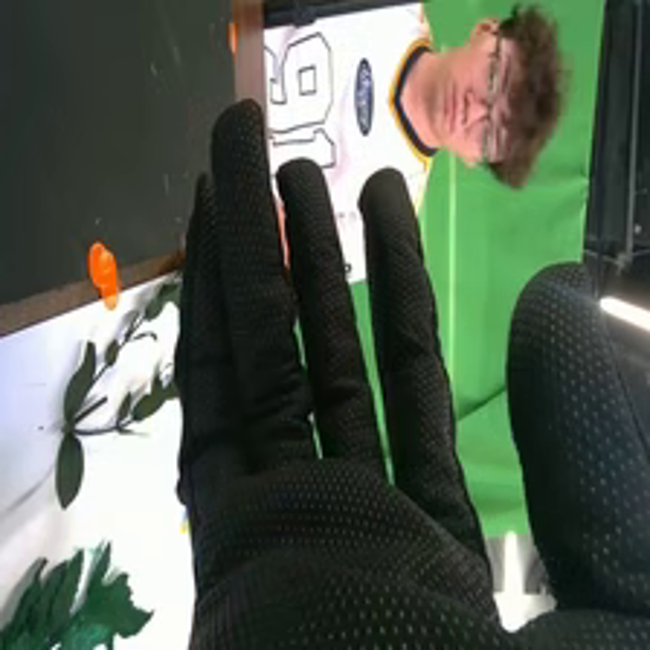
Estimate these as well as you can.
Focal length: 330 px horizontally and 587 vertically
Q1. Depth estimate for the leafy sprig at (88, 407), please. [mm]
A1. Roughly 160 mm

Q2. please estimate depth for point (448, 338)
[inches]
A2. Roughly 49 in

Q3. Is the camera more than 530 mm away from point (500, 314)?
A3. Yes

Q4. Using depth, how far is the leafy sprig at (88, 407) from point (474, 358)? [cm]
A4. Roughly 127 cm

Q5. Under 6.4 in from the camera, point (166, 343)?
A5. No

